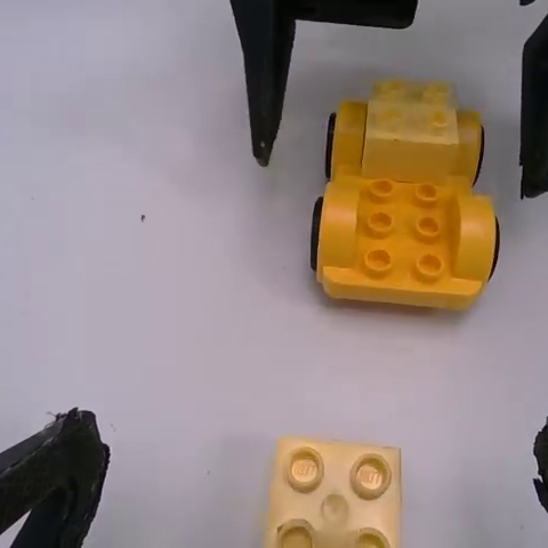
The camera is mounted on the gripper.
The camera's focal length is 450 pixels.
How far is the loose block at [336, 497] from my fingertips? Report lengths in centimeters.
2.3 centimeters
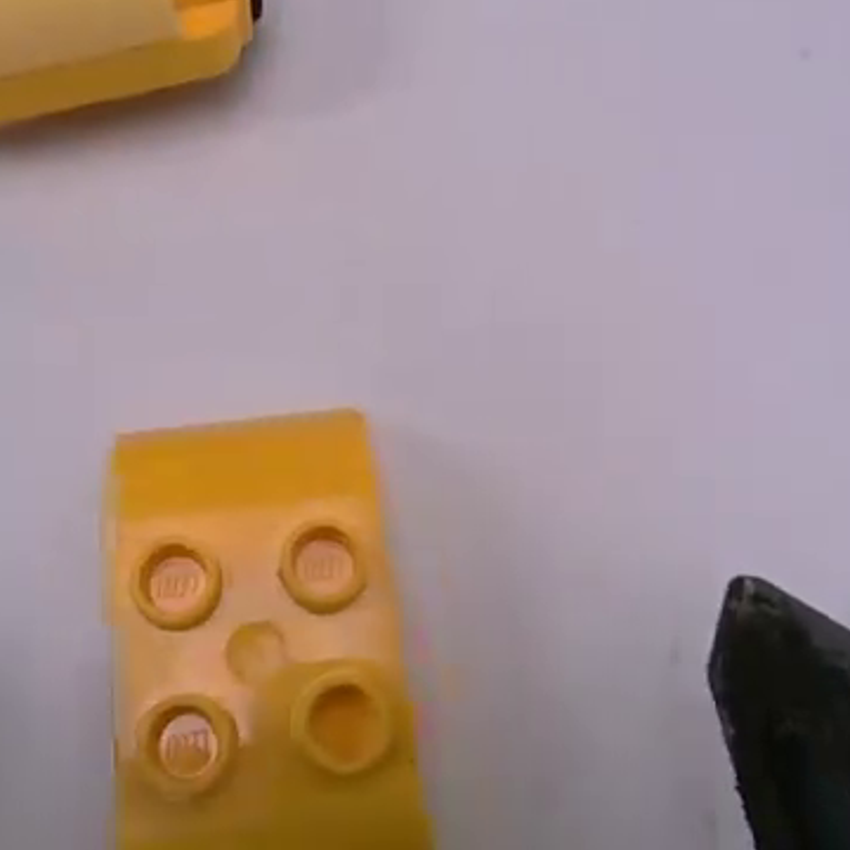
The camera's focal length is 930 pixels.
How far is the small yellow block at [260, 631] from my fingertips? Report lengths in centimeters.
0.5 centimeters
